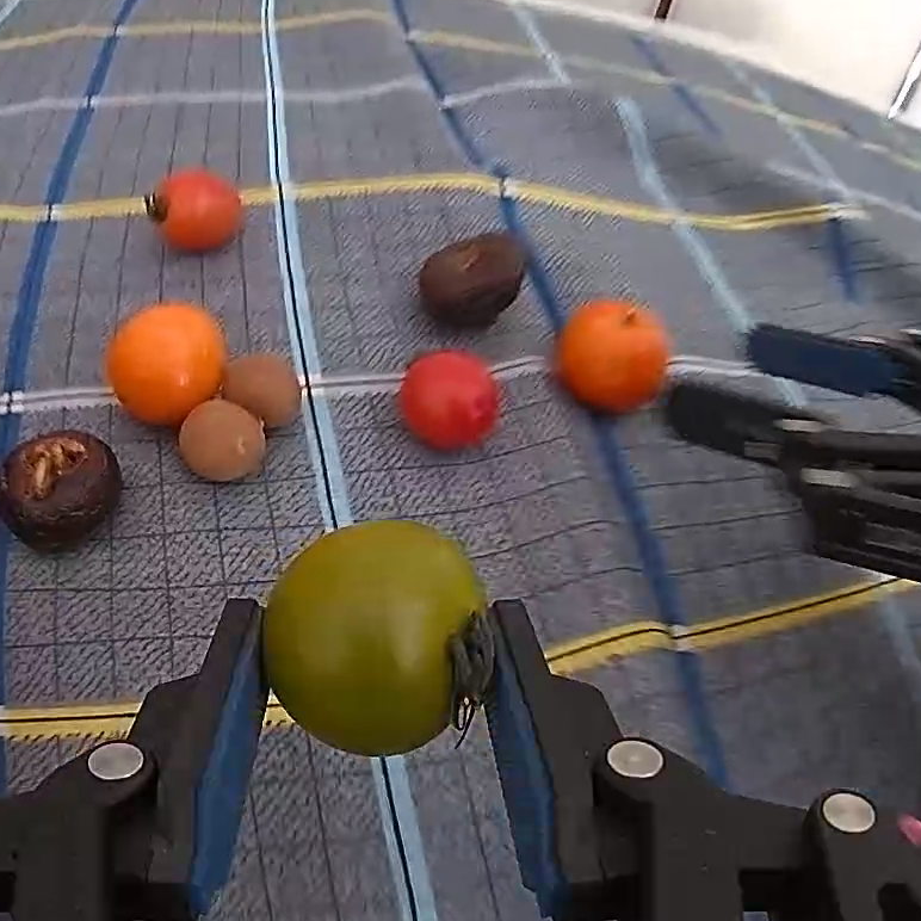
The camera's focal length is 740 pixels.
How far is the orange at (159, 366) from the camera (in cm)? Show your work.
Real size: about 4.0 cm
Opposite edges: (118, 401), (216, 320)
Size in the image = sqrt((216 - 118)^2 + (401 - 320)^2) = 127 px
Distance from the camera = focal length * real size / size in the image = 740 * 4.0 / 127 = 23.3 cm
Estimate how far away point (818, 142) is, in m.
0.48
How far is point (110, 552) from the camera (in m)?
0.20
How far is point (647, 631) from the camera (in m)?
0.20
